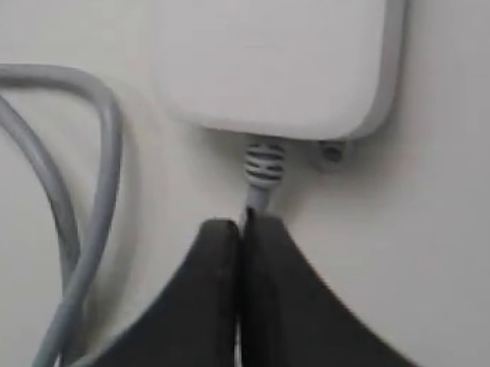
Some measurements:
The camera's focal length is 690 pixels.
Query: what's the side-to-side gap from the fingers to the power strip seen at <280, 14>
Result: 10 mm right.
Query: Along the tool's up/down axis, how far is the power strip seen at <280, 14> from the gripper's pointing line?
Result: 30 mm up.
Query: For this image, determine the depth of the power strip seen at <280, 14>.
Result: 187 mm.
